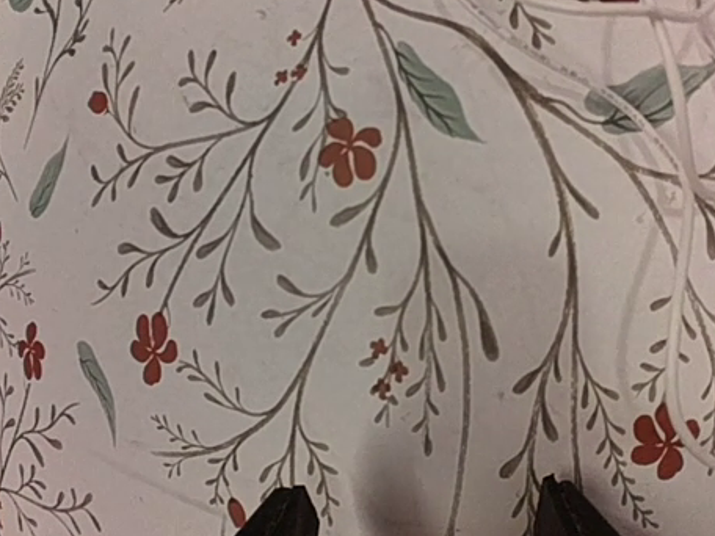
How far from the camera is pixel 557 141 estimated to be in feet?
0.317

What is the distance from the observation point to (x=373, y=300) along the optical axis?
0.111 metres

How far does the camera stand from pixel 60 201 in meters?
0.155

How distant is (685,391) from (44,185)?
19.0cm

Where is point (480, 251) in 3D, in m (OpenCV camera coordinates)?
(0.024, -0.003, 0.102)

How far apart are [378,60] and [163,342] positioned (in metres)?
0.088

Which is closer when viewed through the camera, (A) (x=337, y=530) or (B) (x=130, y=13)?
(A) (x=337, y=530)

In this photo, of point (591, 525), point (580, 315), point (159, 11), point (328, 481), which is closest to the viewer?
point (591, 525)

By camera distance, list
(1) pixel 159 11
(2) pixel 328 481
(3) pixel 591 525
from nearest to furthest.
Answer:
1. (3) pixel 591 525
2. (2) pixel 328 481
3. (1) pixel 159 11

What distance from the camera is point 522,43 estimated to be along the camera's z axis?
0.099 meters

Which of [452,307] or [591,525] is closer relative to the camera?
[591,525]

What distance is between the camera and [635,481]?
0.088m

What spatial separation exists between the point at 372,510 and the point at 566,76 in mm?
100

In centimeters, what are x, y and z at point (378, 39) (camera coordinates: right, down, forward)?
(0.4, -5.1, 11.2)

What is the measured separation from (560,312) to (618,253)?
0.052ft

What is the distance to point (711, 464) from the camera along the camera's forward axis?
0.269 feet

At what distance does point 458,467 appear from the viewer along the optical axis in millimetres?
102

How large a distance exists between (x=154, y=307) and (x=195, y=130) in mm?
47

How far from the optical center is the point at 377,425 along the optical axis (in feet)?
0.360

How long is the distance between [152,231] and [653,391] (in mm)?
124

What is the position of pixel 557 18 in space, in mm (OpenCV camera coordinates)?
(41, -52, 96)

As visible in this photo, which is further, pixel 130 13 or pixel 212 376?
pixel 130 13

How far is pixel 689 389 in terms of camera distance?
0.085m
